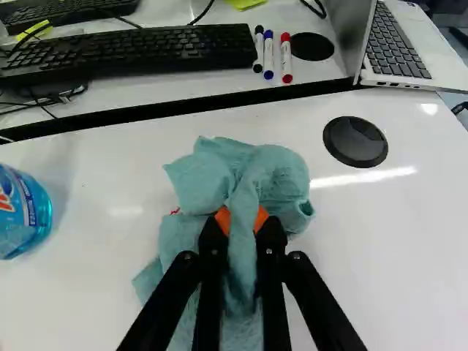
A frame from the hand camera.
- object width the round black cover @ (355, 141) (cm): 8.9
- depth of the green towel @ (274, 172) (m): 0.147
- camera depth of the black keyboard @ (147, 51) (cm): 28.3
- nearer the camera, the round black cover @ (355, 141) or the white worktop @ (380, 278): white worktop
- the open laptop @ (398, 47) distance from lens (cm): 31.4
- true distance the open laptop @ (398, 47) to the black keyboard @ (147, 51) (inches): 17.8
